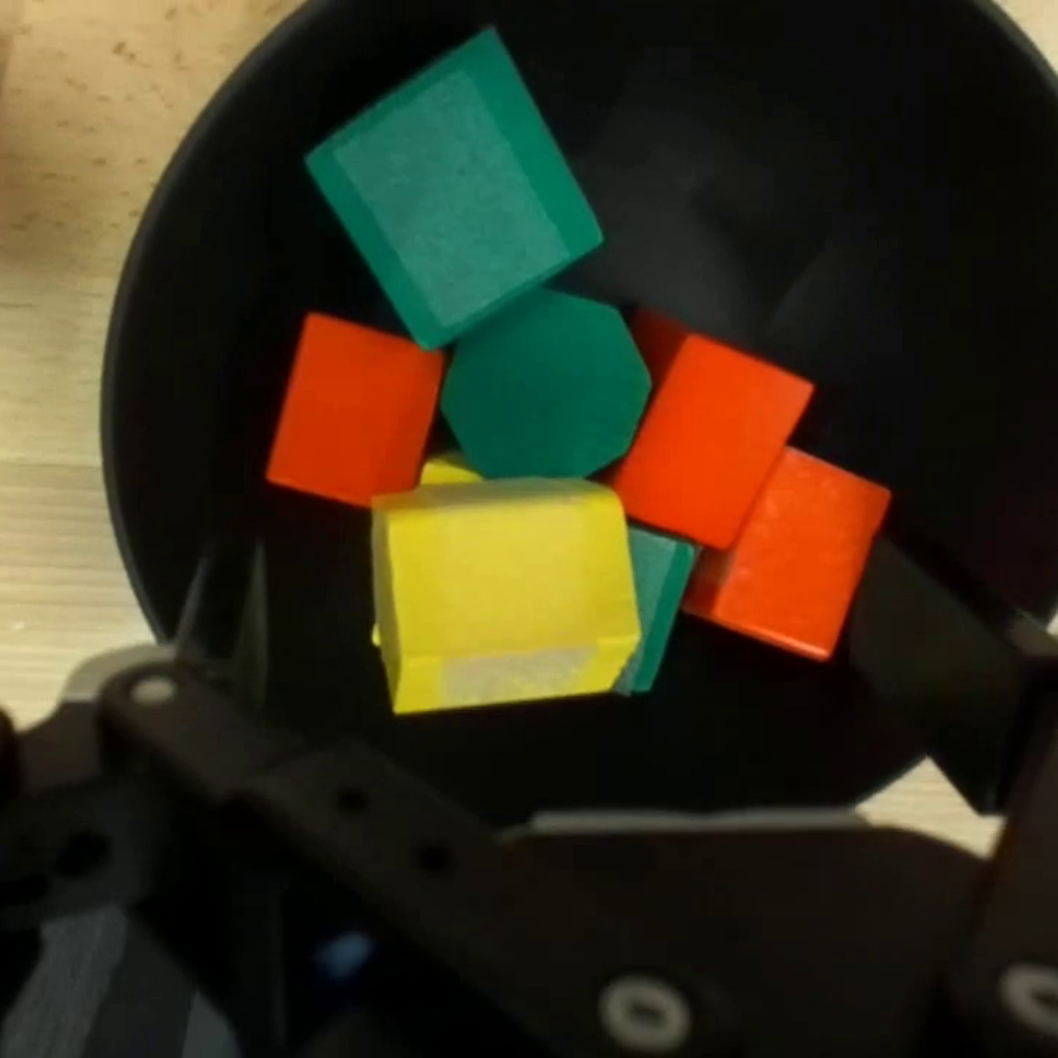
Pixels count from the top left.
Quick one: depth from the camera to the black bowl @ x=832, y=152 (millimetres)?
Approximately 208 mm.

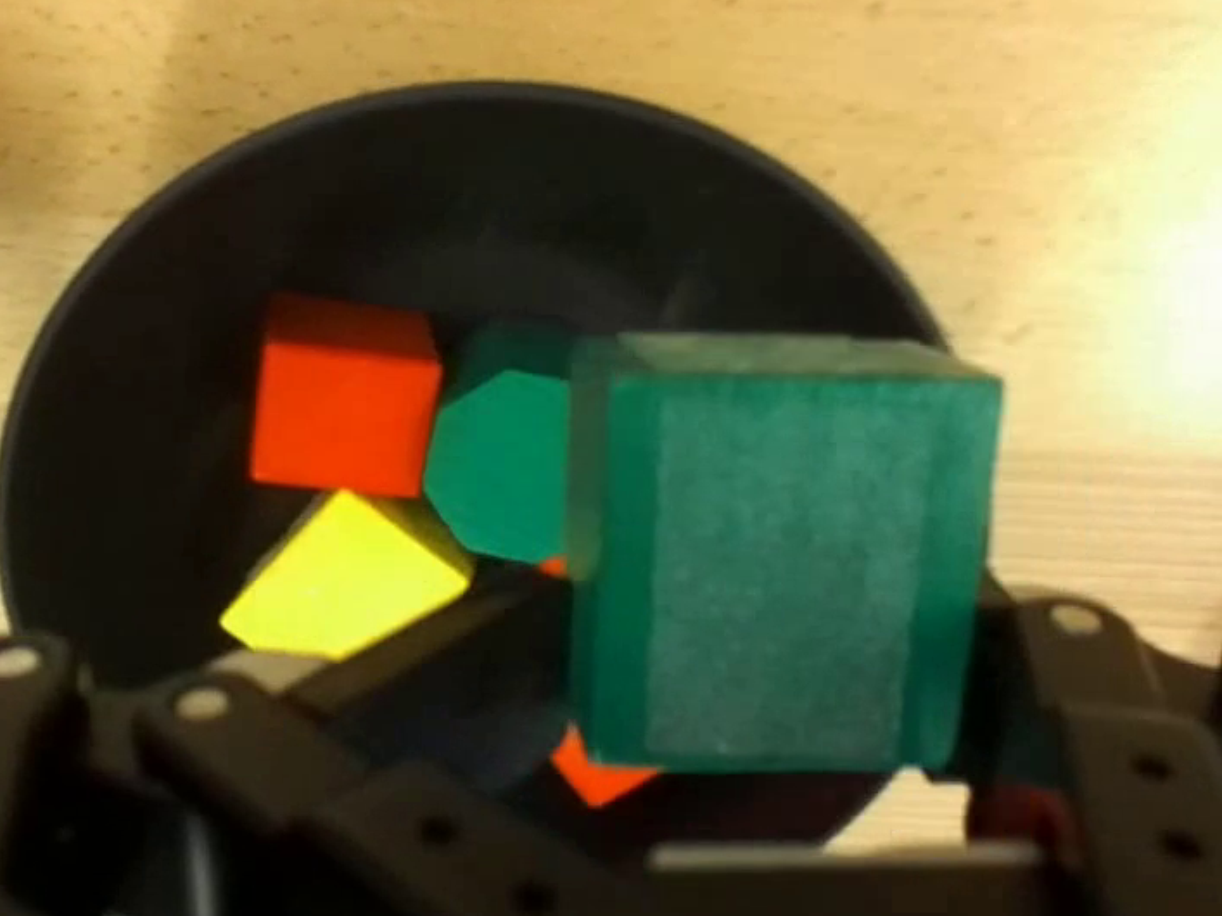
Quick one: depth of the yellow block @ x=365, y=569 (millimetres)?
Approximately 247 mm.

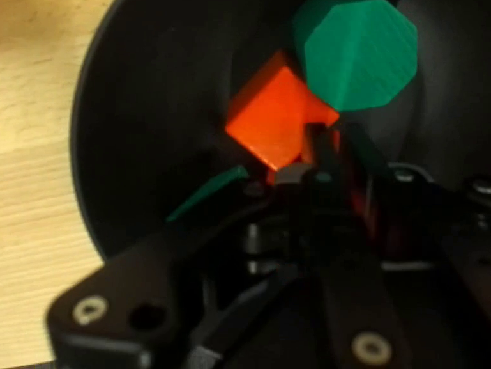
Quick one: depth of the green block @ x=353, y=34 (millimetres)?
Approximately 146 mm.

